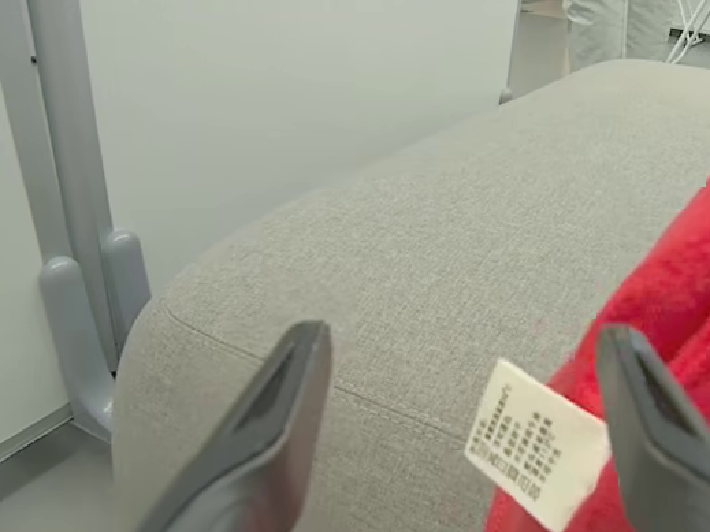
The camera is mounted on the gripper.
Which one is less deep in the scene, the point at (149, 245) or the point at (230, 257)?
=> the point at (230, 257)
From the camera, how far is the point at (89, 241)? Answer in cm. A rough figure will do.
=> 73 centimetres
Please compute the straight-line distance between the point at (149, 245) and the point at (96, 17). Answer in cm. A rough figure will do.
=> 24 centimetres
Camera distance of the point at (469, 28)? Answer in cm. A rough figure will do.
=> 123 centimetres
